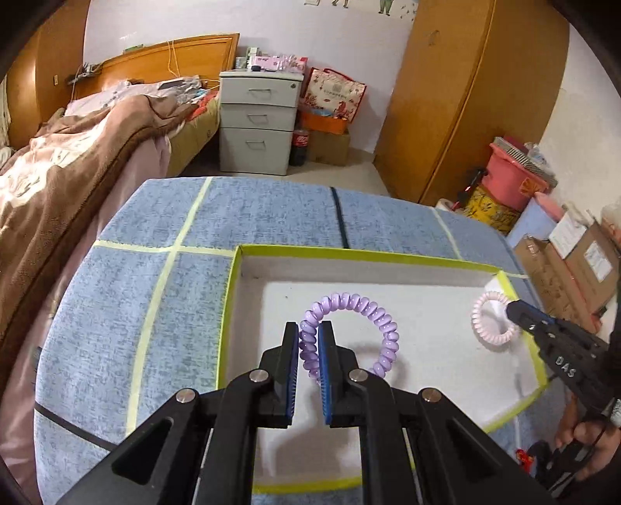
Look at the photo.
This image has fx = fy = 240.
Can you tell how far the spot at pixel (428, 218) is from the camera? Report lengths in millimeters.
294 mm

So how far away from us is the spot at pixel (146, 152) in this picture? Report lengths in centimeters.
47.9 cm

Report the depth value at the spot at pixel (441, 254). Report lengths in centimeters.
24.9 cm

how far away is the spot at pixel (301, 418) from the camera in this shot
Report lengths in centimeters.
12.3 cm

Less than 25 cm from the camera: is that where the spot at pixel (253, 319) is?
yes

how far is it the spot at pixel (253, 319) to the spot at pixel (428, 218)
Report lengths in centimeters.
26.4 cm

